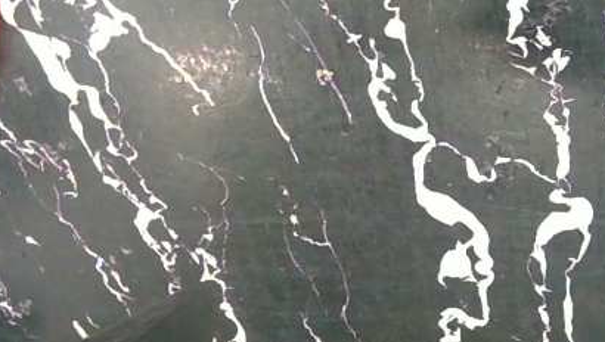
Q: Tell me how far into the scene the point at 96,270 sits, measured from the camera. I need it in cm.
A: 33 cm.
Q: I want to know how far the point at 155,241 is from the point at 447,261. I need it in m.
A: 0.14 m.
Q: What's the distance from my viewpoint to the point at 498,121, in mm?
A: 215 mm.
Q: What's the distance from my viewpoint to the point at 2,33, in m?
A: 0.28 m.
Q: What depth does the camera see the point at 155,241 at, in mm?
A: 305 mm.
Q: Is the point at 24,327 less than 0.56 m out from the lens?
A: Yes.
